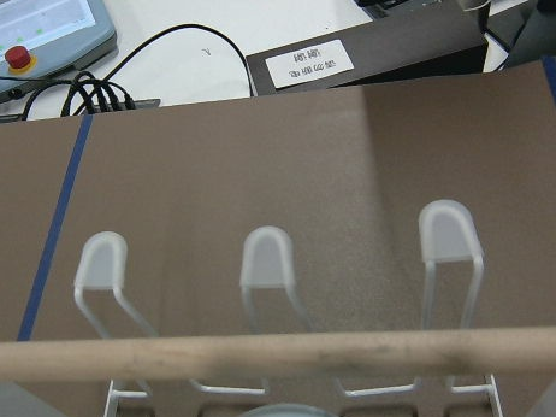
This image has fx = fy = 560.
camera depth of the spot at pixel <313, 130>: 46.4 cm
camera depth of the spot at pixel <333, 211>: 41.4 cm
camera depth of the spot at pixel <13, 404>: 23.1 cm
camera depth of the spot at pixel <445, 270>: 37.4 cm
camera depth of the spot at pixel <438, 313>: 35.7 cm
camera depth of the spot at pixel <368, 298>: 36.9 cm
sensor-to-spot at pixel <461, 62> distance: 55.9 cm
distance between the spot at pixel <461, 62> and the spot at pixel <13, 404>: 49.5 cm
